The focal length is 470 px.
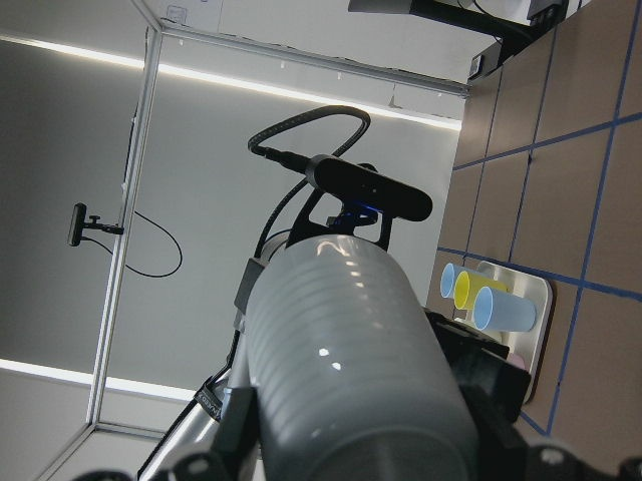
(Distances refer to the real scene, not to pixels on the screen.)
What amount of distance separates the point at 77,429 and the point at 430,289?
1.15 m

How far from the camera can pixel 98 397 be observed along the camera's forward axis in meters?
1.42

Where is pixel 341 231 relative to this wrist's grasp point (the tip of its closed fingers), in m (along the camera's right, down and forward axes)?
(0.002, -0.064, 0.176)

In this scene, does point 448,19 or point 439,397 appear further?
point 448,19

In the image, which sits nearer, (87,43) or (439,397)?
(439,397)

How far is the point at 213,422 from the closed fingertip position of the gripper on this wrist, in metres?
0.42

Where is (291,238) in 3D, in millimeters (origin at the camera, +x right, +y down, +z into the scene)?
(-23, -1, 341)

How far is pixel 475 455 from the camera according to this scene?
4.82 inches

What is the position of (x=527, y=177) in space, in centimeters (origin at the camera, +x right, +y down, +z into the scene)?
(40.0, -12.3, 91.5)

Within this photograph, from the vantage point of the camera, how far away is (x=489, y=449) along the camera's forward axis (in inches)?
4.93

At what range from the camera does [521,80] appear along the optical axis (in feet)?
3.36

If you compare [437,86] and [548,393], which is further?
[437,86]

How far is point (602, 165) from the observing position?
27.12 inches

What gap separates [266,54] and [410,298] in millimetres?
1362

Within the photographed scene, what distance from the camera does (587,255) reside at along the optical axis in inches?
27.05

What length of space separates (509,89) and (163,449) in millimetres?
1015

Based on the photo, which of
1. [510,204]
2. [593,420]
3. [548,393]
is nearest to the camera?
[593,420]

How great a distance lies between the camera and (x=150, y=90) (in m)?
1.34

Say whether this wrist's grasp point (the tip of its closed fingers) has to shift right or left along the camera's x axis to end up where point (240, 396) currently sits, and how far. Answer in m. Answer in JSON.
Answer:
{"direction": "left", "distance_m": 0.038}

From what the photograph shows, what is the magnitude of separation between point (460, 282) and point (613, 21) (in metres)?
0.51

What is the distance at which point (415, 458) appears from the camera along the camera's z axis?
4.31 inches

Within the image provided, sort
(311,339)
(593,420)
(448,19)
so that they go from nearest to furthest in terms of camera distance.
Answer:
1. (311,339)
2. (593,420)
3. (448,19)

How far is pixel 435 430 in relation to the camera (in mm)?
109

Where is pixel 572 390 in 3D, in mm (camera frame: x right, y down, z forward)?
(356, 214, 665)

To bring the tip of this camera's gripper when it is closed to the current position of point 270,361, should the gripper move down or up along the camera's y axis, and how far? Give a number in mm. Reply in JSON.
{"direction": "up", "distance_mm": 23}

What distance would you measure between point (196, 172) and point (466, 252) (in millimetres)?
1340

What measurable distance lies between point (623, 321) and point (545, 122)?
1.446 feet
